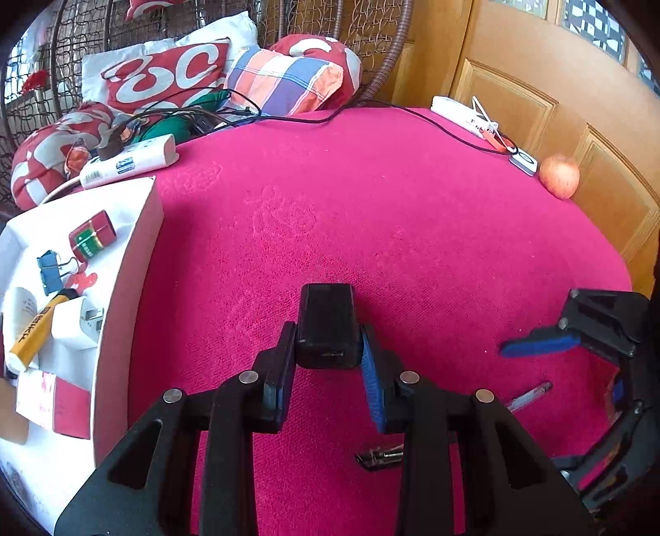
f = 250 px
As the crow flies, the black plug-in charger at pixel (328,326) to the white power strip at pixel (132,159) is 0.276m.
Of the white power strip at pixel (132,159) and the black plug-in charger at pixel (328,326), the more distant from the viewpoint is the white power strip.
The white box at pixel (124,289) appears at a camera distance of 0.110m.
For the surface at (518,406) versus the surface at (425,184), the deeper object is the surface at (425,184).
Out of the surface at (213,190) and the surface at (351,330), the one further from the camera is the surface at (213,190).
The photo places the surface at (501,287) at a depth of 0.174m.
